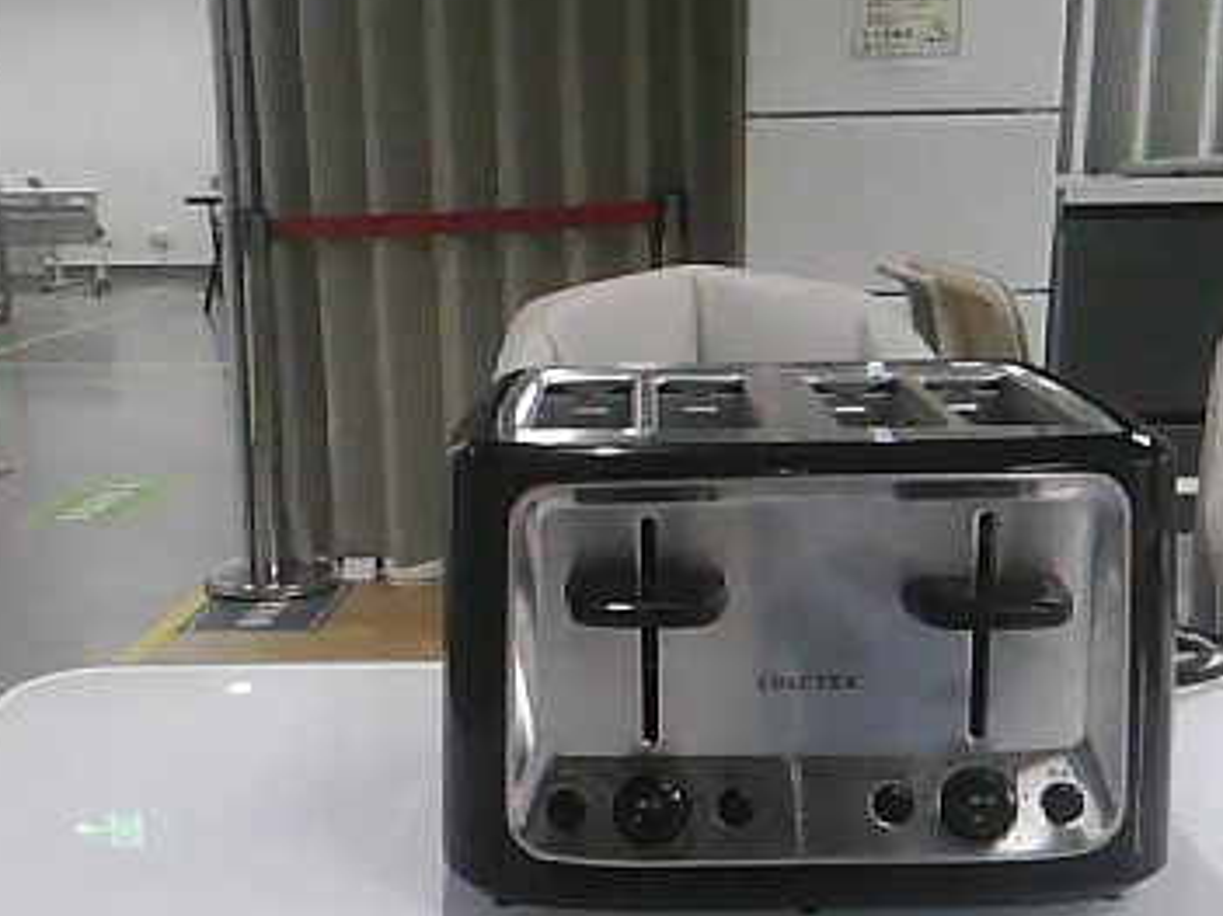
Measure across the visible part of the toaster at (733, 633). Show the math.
True size ≈ 25.2 cm
Endpoints: (447, 633), (1172, 633)
Size in pixels = 1172 - 447 = 725 px
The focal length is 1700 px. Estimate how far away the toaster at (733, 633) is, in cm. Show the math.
Distance from the camera = focal length · true size / size in pixels = 1700 · 25.2 / 725 = 59.1 cm
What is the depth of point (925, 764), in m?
0.606
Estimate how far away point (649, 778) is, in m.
0.603
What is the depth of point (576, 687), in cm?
59.4
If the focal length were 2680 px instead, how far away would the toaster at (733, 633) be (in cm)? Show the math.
Distance from the camera = focal length · true size / size in pixels = 2680 · 25.2 / 725 = 93.2 cm
